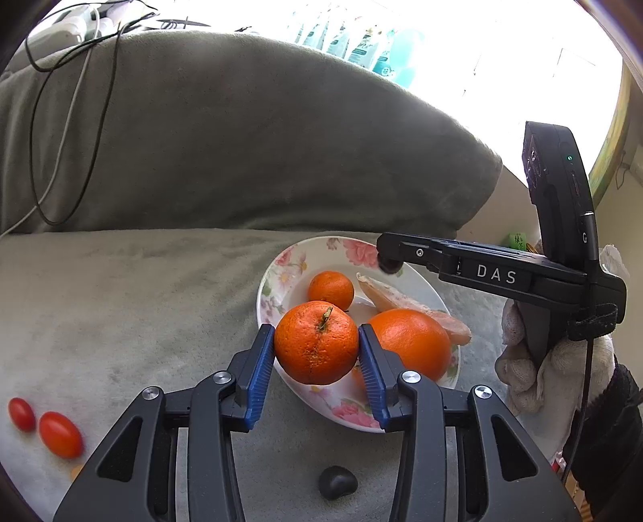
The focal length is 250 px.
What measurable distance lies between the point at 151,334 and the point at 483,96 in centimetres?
178.3

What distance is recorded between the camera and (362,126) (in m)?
0.230

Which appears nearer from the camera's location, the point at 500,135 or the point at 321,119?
the point at 321,119

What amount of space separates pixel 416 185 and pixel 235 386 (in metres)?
0.335

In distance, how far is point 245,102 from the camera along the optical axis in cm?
17.6

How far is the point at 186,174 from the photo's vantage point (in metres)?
0.205

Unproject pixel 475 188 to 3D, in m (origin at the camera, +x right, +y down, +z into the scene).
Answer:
(0.275, -0.136, 0.349)

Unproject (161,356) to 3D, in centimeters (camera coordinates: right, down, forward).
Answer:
(-10.6, 6.1, 13.6)

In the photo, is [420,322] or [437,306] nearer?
[420,322]

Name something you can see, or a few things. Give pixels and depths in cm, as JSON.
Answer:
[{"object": "stemmed mandarin", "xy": [316, 345], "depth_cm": 9.7}, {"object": "flowered plate", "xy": [277, 261], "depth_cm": 19.1}, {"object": "small mandarin", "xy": [332, 289], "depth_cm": 18.7}]

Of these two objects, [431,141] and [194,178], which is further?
[431,141]

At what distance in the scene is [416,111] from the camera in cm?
23.0

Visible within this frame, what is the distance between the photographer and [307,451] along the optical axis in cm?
12.5

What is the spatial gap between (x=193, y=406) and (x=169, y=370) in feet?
0.330

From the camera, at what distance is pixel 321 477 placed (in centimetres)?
10.9

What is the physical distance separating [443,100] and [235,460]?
1.565 meters

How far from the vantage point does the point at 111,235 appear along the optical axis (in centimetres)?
18.2

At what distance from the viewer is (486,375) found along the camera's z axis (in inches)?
8.18
